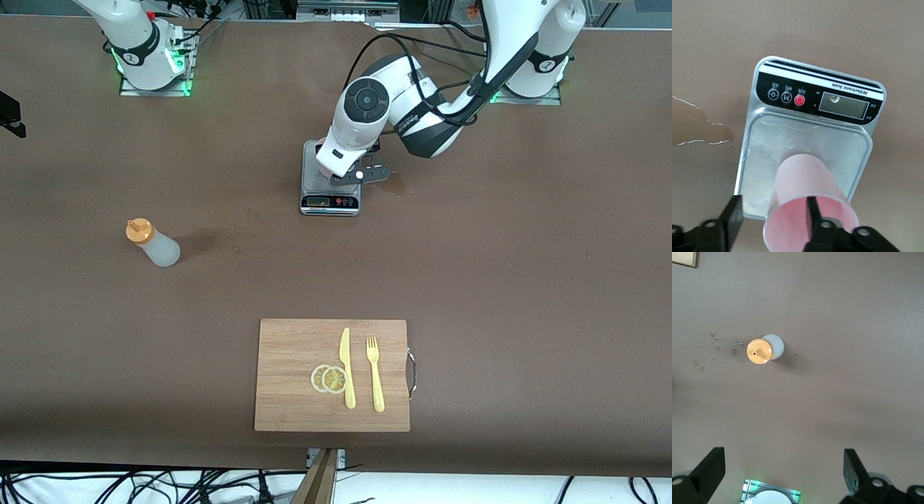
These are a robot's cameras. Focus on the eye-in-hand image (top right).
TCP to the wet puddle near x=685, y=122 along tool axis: 92 mm.
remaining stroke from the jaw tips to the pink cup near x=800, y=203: 45 mm.
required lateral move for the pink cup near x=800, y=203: Right.
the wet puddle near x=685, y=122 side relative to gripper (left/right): Left.
